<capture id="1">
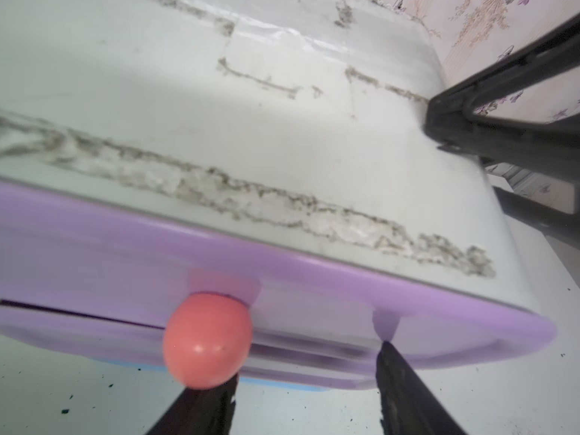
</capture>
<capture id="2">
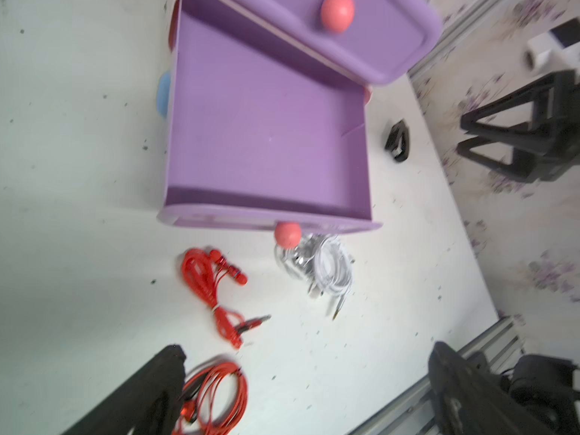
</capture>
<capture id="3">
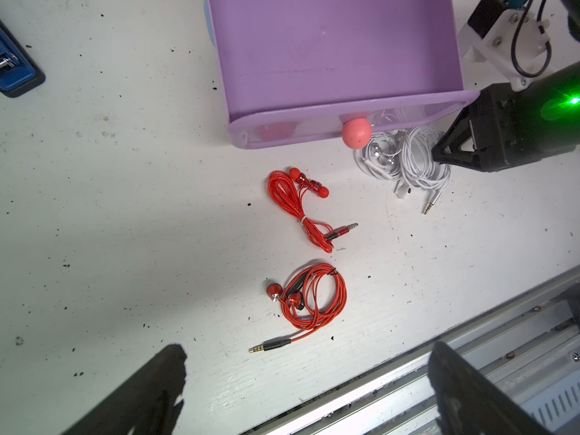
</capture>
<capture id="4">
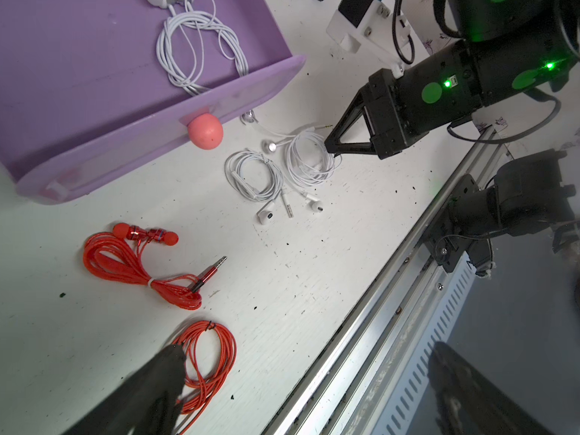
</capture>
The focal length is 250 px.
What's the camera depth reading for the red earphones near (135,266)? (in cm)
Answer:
21.4
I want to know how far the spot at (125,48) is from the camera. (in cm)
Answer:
19.0
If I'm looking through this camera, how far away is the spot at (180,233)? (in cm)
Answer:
24.2
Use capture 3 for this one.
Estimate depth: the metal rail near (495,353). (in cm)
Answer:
27.8
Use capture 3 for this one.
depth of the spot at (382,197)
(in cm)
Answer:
28.7
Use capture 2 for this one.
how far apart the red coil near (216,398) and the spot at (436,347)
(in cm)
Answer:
21.2
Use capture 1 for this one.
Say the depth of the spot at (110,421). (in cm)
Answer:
20.0
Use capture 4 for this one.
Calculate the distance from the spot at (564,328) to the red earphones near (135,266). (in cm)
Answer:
76.1
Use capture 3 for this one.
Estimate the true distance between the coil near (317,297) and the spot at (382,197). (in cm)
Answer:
13.1
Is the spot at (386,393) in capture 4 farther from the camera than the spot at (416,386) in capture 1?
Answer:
Yes.
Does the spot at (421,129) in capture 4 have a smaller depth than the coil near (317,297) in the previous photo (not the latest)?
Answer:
Yes.
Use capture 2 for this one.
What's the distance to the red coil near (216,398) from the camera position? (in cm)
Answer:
23.1
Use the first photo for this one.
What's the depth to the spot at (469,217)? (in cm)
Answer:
7.4
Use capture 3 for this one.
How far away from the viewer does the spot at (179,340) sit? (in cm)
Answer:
23.9
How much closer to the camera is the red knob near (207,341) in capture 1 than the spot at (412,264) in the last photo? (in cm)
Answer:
29.1
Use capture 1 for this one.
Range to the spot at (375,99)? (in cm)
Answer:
9.3
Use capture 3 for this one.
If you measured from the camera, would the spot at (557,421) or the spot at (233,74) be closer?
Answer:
spot at (233,74)
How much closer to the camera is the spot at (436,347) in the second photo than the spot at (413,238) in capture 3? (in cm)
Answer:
19.4
